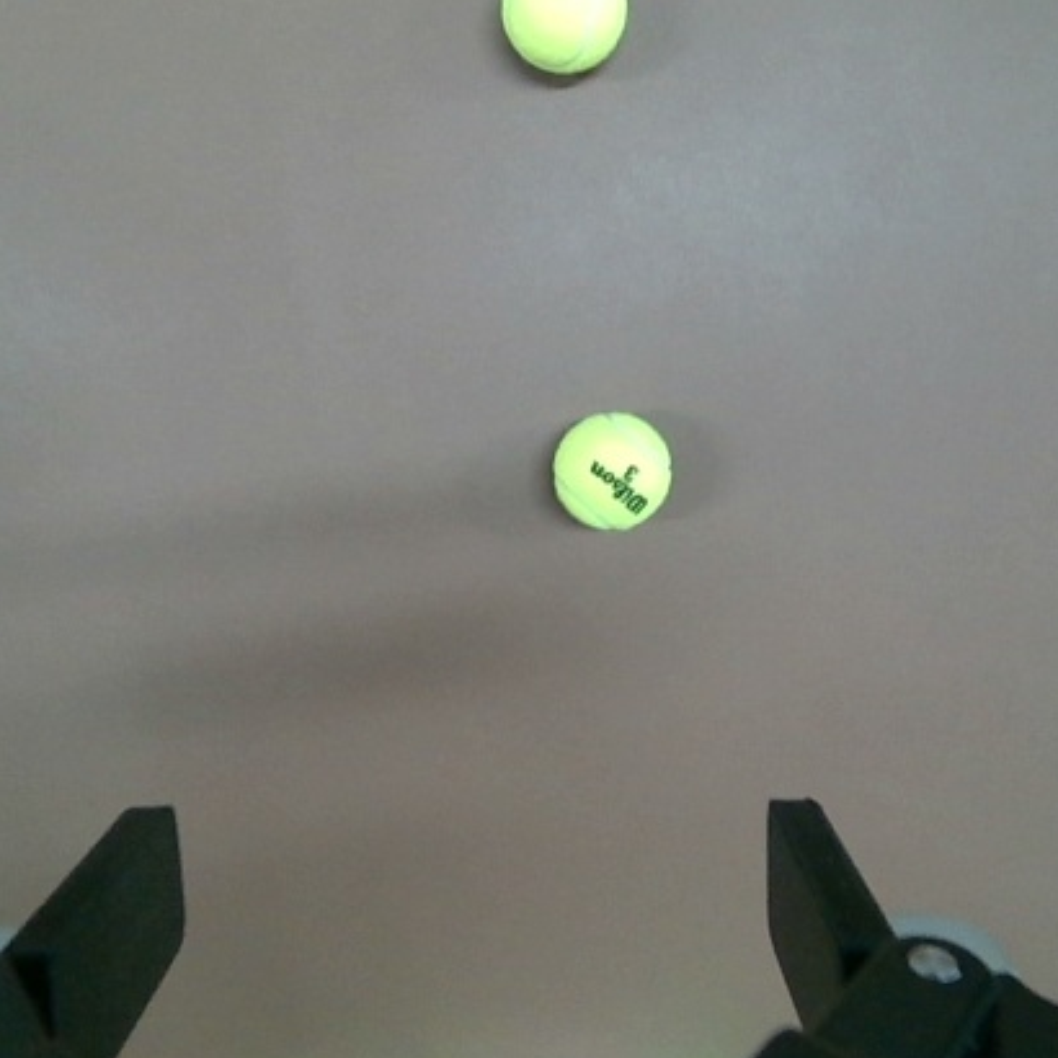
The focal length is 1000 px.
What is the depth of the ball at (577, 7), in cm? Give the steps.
Physical size: about 6.7 cm
Opposite edges: (501, 7), (625, 7)
Apparent size = 625 - 501 = 124 px
Depth = focal length * physical size / apparent size = 1000 * 6.7 / 124 = 54.0 cm
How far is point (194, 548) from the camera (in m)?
0.632
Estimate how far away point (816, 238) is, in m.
0.598
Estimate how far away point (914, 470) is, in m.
0.615
